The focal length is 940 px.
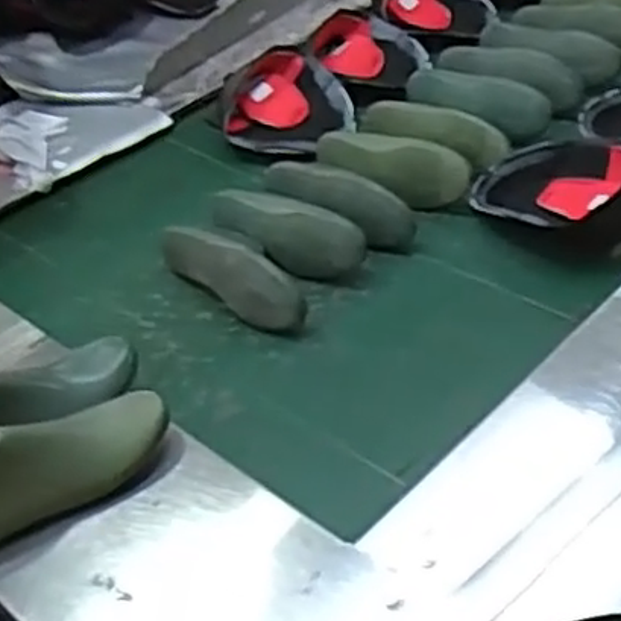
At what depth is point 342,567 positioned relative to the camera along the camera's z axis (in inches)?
32.54

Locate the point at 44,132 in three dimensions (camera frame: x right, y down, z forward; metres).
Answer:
(-0.409, -0.272, 1.487)

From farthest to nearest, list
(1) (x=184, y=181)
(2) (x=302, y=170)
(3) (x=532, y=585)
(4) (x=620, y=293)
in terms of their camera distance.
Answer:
(1) (x=184, y=181) → (2) (x=302, y=170) → (4) (x=620, y=293) → (3) (x=532, y=585)

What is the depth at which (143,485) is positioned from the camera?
933 mm

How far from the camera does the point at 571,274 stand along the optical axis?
1.131 metres

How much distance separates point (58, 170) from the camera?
141.0 centimetres

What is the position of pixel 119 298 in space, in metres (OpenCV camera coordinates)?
(-0.245, -0.015, 1.220)

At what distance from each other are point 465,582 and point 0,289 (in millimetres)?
741

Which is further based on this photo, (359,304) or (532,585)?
(359,304)

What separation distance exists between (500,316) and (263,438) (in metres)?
0.322

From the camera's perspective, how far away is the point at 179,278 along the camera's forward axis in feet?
4.056

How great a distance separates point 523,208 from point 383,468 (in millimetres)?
469

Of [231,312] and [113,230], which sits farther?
[113,230]

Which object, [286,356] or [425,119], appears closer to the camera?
[286,356]

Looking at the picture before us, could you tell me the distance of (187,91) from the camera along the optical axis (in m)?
1.573

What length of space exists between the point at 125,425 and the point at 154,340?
23.2 cm

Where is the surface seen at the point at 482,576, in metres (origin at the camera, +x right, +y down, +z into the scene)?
(0.150, 0.233, 0.808)

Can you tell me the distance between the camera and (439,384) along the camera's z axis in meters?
1.029

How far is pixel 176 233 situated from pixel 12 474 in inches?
16.57

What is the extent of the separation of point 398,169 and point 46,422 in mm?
627

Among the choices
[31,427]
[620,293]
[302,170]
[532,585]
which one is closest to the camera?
[532,585]

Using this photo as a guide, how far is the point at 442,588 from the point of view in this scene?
80.1 centimetres

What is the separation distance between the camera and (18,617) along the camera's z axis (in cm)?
81.6
